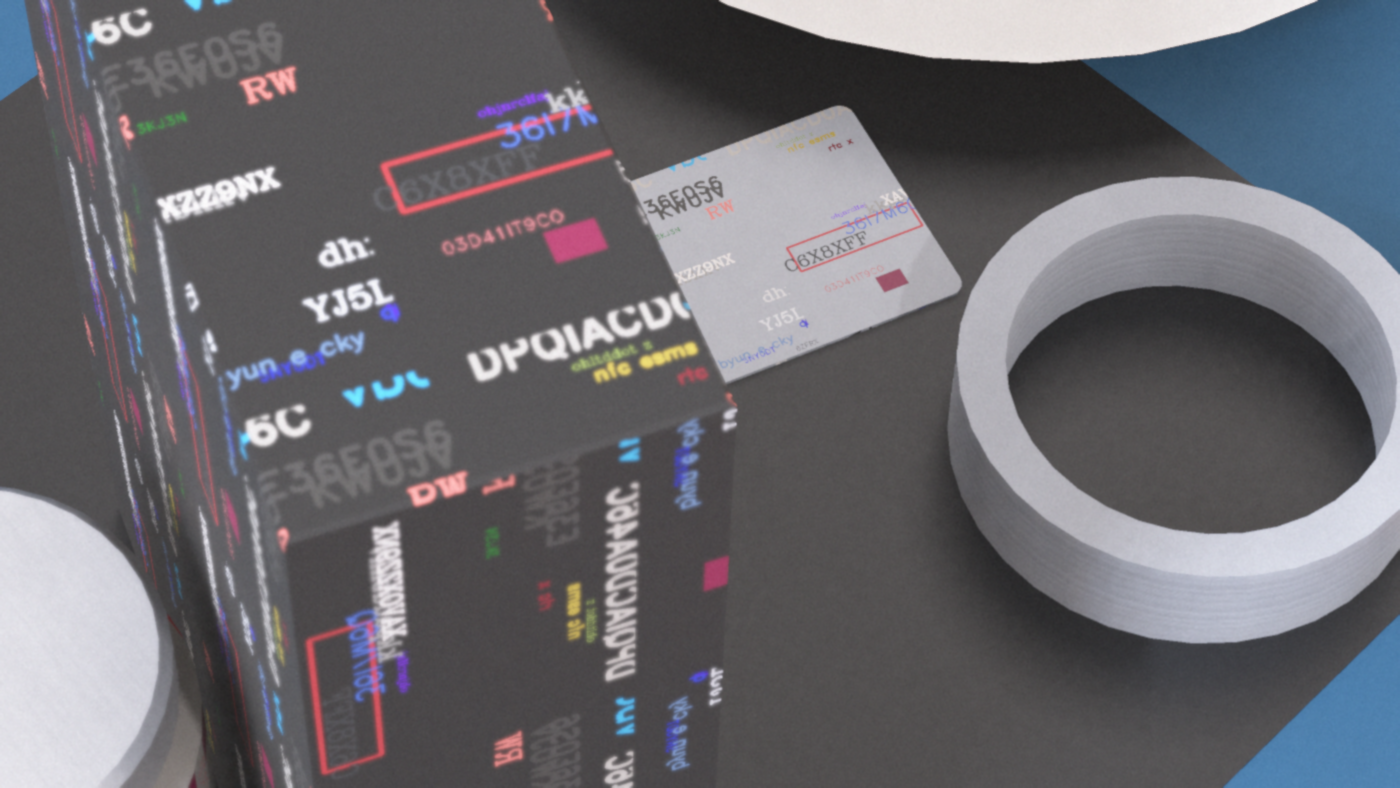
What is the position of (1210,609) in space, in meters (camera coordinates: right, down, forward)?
(0.097, 0.041, 0.728)

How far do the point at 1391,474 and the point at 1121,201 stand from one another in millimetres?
80

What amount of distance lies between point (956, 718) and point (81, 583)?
19.5cm

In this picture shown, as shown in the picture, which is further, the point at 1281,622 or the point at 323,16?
the point at 1281,622

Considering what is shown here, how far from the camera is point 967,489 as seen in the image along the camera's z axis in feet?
2.462

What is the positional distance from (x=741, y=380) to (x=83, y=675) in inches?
8.31

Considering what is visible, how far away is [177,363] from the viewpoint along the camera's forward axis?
56.0cm

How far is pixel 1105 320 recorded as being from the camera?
78.1cm

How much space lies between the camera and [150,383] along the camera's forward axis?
61.0 cm

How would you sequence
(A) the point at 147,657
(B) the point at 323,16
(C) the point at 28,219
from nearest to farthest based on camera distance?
(B) the point at 323,16 → (A) the point at 147,657 → (C) the point at 28,219

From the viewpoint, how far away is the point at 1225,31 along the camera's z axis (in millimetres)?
798

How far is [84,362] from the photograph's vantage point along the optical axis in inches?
30.27

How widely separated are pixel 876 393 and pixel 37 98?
0.189m

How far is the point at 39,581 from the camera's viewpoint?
60.1 centimetres

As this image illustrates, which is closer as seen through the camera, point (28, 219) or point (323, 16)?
point (323, 16)

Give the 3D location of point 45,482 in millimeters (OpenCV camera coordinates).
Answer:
(-128, 17, 752)

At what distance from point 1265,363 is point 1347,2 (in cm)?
10.0

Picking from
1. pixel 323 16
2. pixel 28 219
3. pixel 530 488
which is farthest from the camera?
pixel 28 219

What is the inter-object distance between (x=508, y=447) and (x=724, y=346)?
26.9 centimetres

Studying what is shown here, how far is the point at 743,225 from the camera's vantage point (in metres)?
0.791

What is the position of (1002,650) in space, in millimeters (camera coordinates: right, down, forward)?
(58, 49, 736)

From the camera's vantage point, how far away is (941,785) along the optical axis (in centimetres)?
71.8
